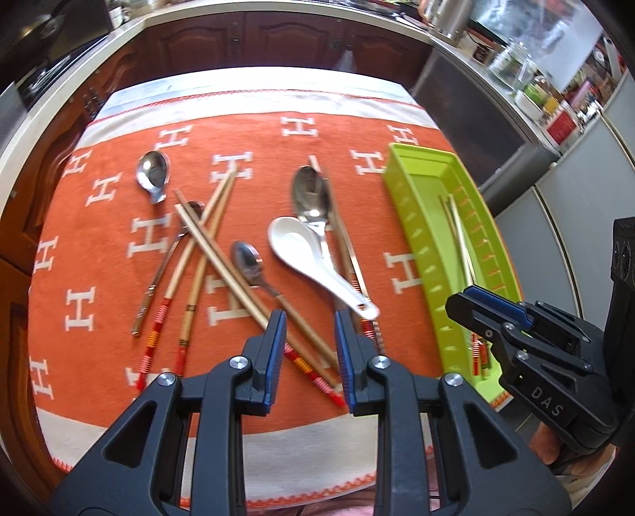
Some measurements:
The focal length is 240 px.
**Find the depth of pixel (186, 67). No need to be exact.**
Roughly 62 centimeters from the viewpoint.

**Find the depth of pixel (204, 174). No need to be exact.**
Roughly 25 centimeters from the viewpoint.

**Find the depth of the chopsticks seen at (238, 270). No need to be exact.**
Roughly 21 centimeters from the viewpoint.

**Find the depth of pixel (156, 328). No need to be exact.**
Roughly 17 centimeters from the viewpoint.

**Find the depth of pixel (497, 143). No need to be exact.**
Roughly 54 centimeters from the viewpoint.

